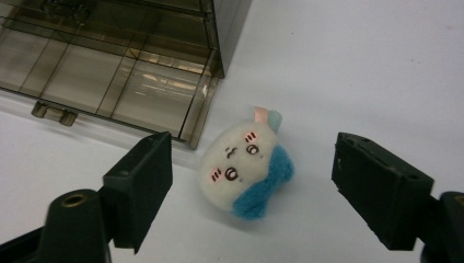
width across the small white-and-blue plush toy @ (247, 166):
2.0 in
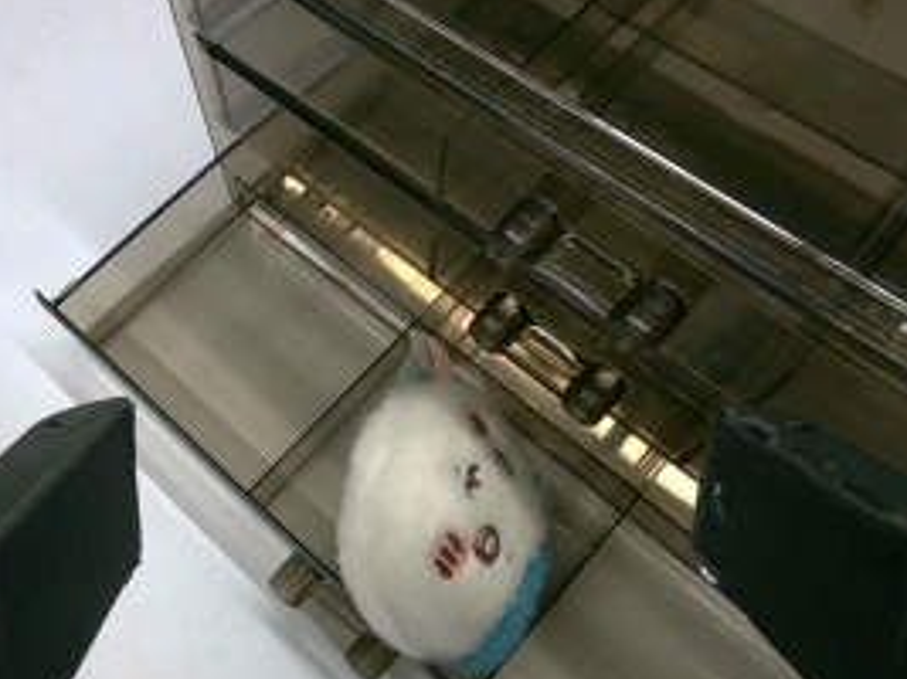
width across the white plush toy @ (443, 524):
1.8 in
